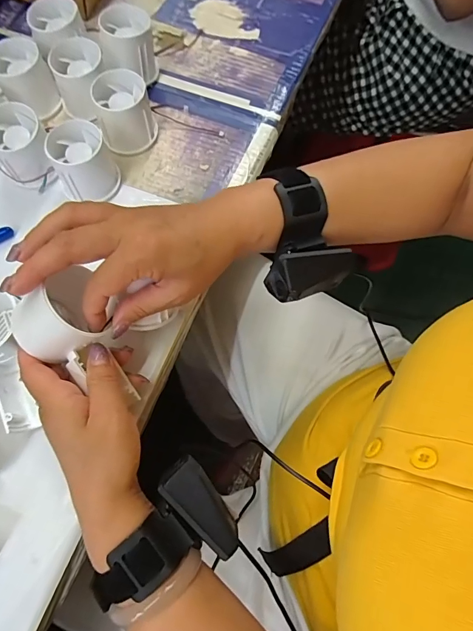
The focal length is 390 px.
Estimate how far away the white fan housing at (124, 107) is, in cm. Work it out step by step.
Edge pixels: (111, 69), (136, 155)
Actual size ≈ 8.7 cm
Apparent size = sqrt((136 - 111)^2 + (155 - 69)^2) = 90 px
Depth = focal length * actual size / apparent size = 390 * 8.7 / 90 = 37.7 cm
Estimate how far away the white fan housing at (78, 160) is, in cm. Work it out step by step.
Edge pixels: (67, 120), (106, 201)
Actual size ≈ 8.5 cm
Apparent size = sqrt((106 - 67)^2 + (201 - 120)^2) = 90 px
Depth = focal length * actual size / apparent size = 390 * 8.5 / 90 = 36.8 cm
